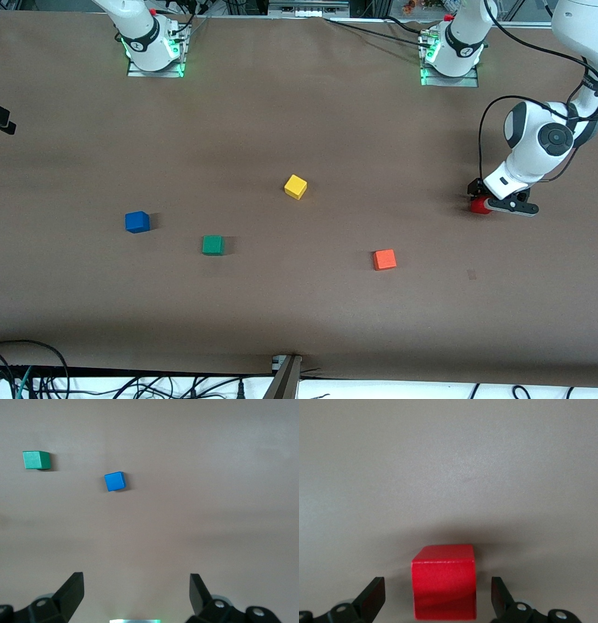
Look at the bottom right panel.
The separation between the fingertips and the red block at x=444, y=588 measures 4 cm.
